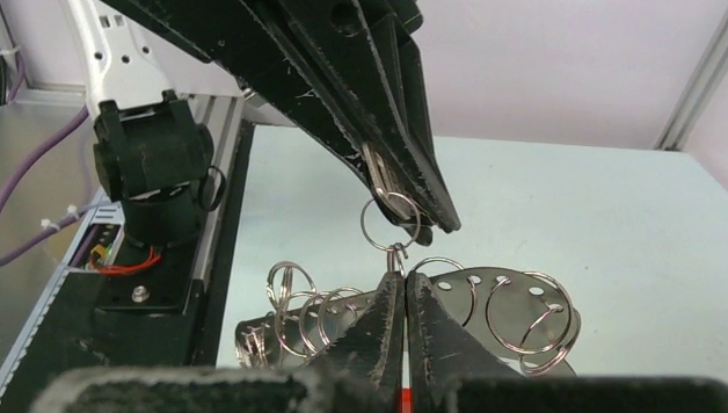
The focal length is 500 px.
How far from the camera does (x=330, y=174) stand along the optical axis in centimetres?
63.4

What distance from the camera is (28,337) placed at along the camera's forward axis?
41.5 cm

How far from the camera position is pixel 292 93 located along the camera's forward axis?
0.503 feet

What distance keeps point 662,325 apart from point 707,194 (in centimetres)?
31.5

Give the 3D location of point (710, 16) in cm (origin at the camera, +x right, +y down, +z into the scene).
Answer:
(52.0, -28.6, 71.0)

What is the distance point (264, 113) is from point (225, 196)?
0.711 ft

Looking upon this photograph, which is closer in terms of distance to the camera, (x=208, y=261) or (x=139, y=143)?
(x=139, y=143)

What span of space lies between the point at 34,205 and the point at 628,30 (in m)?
0.800

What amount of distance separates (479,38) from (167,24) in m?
0.654

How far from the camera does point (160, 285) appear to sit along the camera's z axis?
456 mm

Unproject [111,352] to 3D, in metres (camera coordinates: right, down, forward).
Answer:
(-0.198, 0.115, 0.406)

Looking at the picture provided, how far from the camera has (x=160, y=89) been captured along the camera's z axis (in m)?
0.425

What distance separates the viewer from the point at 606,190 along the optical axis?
2.191ft

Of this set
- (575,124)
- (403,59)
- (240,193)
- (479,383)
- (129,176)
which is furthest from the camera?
(575,124)

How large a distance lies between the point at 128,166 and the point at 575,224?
49.1 cm

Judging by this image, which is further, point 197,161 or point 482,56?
point 482,56

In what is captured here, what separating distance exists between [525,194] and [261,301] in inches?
14.50

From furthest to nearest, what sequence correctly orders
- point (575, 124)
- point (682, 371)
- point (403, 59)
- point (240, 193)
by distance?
point (575, 124), point (240, 193), point (682, 371), point (403, 59)

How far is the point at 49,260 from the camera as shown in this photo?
0.483 metres

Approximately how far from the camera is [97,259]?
1.580 ft

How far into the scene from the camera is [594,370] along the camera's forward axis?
1.419 ft

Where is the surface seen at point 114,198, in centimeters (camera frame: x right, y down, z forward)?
(-20.6, -0.6, 43.3)

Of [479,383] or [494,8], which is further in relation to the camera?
[494,8]
